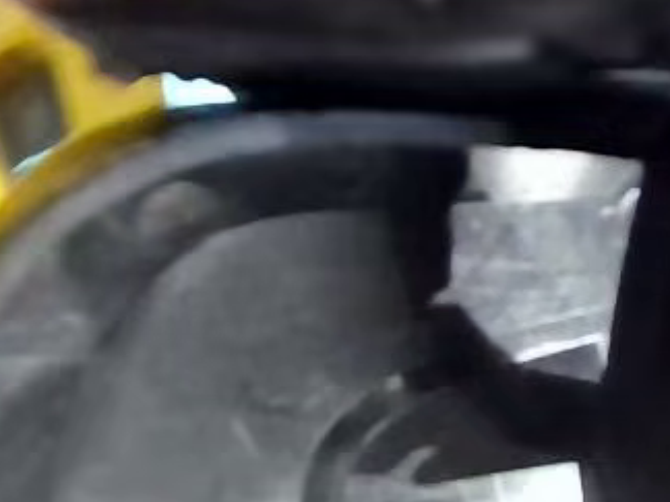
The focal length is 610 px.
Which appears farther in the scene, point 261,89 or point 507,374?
point 507,374

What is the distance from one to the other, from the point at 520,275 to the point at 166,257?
0.154 feet

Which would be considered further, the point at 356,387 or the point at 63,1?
the point at 356,387

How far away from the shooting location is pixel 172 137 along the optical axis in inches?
2.79

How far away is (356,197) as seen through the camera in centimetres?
7.9

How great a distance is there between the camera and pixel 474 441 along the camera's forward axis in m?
0.094

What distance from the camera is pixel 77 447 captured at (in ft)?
0.295

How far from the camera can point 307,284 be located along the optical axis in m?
0.086

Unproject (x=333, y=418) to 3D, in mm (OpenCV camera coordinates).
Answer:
(0, 25, 95)

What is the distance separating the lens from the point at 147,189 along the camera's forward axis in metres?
0.075

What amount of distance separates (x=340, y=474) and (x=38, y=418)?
0.136 feet

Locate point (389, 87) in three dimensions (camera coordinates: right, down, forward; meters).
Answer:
(0.005, -0.016, 0.061)

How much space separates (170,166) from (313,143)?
0.050 ft

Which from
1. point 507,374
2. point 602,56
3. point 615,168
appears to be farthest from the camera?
point 507,374

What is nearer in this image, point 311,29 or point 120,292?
point 311,29

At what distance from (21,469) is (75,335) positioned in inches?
0.75

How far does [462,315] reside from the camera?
89mm

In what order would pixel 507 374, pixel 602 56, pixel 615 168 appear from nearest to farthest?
pixel 602 56 < pixel 615 168 < pixel 507 374

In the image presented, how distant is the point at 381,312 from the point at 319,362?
11 millimetres

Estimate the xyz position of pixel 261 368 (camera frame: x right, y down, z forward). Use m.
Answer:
(-0.010, 0.016, 0.090)

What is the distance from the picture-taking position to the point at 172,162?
72mm

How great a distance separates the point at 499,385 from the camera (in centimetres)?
9.3
